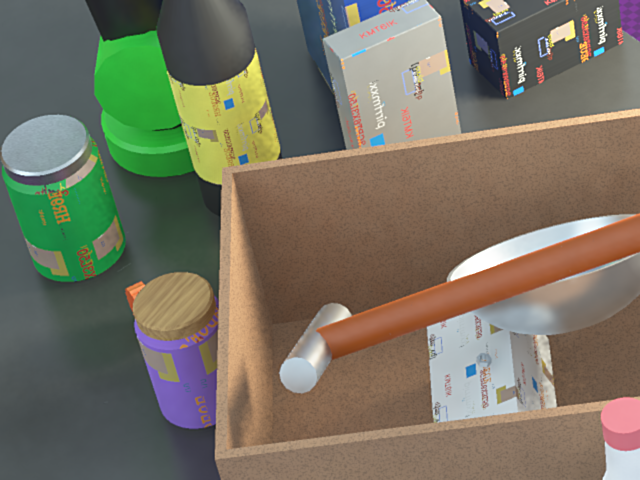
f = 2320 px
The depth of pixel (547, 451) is 1.57 metres.
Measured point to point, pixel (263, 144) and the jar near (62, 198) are 0.18 metres apart.
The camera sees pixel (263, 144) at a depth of 1.96 metres.
